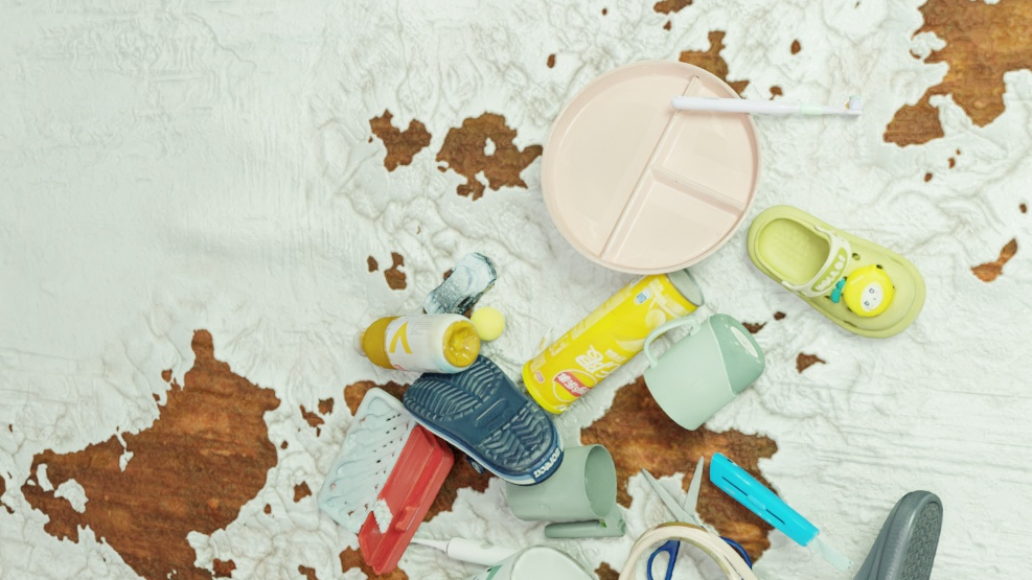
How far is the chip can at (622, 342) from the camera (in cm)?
105.0
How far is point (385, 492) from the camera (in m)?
1.179
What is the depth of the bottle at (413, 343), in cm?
113.5
